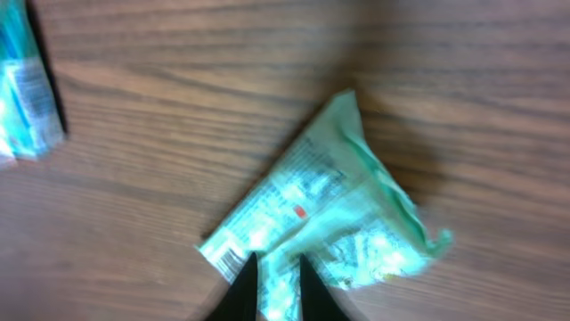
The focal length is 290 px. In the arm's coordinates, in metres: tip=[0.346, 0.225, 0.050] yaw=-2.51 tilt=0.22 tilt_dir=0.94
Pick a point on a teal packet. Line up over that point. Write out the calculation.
Teal packet: at (329, 209)
Going straight down, the gripper lands at: (298, 203)
Offset right in the picture ≈ 0.013 m
Offset up in the picture ≈ 0.001 m
Picture right, in the arm's axes = (cos(yaw), sin(yaw)) = (cos(-2.51), sin(-2.51)) = (-0.807, -0.590)
Picture up, in the arm's axes = (-sin(yaw), cos(yaw)) = (0.590, -0.807)
Move = offset right × picture right + offset up × picture up = 0.013 × (-0.807, -0.590) + 0.001 × (0.590, -0.807) = (-0.010, -0.008) m
New position = tip + move = (0.346, 0.225) + (-0.010, -0.008) = (0.336, 0.217) m
Distance to move = √((-0.010)² + (-0.008)²) = 0.013 m
Lined up already (within 0.02 m)? 0.013 < 0.02, so yes
